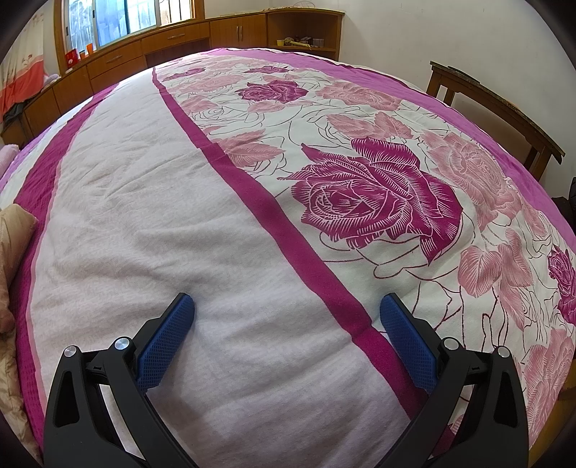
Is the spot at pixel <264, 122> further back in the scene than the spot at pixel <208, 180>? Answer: yes
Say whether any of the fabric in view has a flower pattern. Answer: Yes, it does.
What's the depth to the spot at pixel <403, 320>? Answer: Close to 3.1in.
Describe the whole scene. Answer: A black gripper with blue fingertip pads reaches over a bed covered in white fabric with magenta bands and large printed flowers. Beige fabric lies at the left edge, and wooden furniture stands along the far side of the room. A dark wooden bench or small table is against the pale wall on the right.
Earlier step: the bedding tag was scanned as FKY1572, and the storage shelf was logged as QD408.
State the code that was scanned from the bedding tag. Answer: The bedding tag was scanned as FKY1572.
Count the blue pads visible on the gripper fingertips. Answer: Two blue pads.
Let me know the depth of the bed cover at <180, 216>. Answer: Close to 4.9in.
